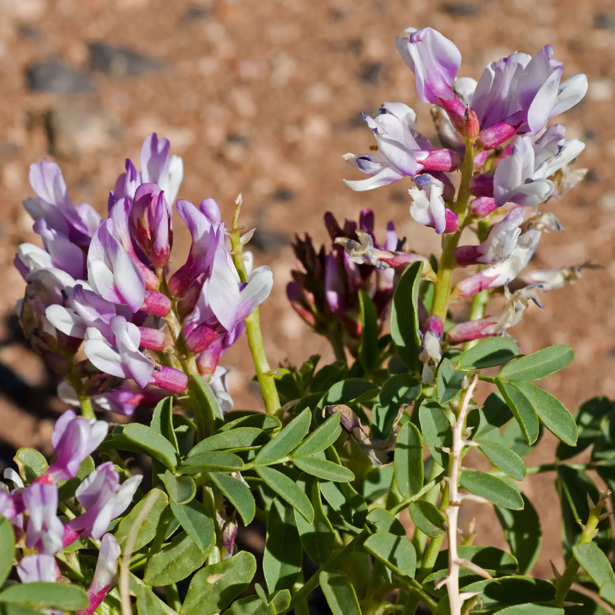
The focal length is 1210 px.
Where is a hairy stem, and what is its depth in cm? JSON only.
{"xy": [254, 328], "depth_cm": 22.6}
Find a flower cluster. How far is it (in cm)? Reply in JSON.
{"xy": [489, 173], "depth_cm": 23.5}
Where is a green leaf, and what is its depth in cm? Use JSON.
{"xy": [406, 316], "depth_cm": 23.1}
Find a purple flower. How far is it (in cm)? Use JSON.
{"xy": [225, 299], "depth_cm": 21.6}
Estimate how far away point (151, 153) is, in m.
0.243
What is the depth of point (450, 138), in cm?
22.9
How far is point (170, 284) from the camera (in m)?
0.224
